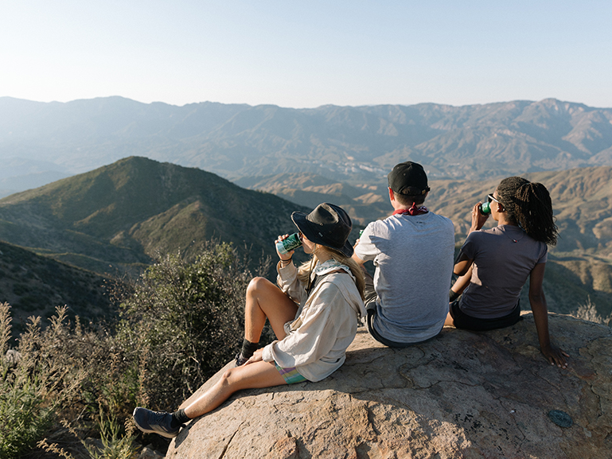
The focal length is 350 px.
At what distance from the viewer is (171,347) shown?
215 inches

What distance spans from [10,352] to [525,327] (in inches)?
336

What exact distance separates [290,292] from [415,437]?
177cm

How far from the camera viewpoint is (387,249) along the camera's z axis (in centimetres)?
345

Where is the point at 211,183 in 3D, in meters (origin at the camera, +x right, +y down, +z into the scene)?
(-17.67, -8.56, 65.29)

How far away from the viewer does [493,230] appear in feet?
12.8

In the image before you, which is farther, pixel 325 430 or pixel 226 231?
pixel 226 231

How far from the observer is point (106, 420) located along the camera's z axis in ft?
16.0

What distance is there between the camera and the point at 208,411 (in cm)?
367

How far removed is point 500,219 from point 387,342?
6.33 feet

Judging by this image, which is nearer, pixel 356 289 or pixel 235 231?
pixel 356 289

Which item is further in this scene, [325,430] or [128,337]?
[128,337]

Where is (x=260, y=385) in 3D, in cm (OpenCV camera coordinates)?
(-46, 161, 356)

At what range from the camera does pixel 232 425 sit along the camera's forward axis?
10.9 ft

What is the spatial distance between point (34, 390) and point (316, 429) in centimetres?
343

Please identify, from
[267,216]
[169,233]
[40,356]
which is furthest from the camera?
[267,216]

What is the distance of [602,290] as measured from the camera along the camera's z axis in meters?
63.5

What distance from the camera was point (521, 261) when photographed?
3.80m

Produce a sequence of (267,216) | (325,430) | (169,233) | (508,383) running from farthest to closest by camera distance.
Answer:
(267,216) > (169,233) > (508,383) > (325,430)

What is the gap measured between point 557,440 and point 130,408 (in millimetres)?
5217

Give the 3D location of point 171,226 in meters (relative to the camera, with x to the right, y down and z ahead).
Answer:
(-19.53, -0.41, 50.83)

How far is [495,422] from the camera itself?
3.00m

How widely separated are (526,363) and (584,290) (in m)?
72.0
